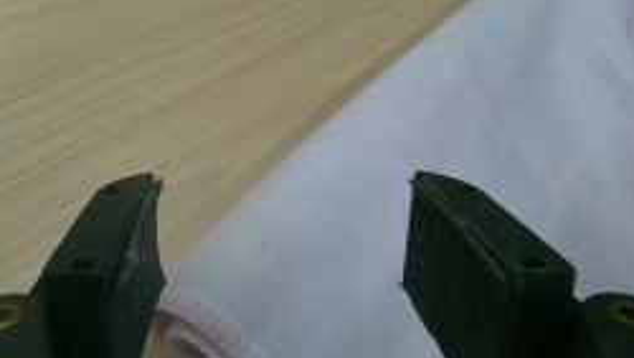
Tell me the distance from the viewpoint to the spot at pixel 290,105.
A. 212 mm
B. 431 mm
A
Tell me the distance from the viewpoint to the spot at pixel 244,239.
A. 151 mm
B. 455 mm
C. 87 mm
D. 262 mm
A
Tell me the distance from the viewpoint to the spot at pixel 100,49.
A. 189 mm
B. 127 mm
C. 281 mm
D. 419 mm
A
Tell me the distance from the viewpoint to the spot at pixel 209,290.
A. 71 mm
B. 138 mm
B
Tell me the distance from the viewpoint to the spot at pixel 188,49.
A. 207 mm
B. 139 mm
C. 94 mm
A
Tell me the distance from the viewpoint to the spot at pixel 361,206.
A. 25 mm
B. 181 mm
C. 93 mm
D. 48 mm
B
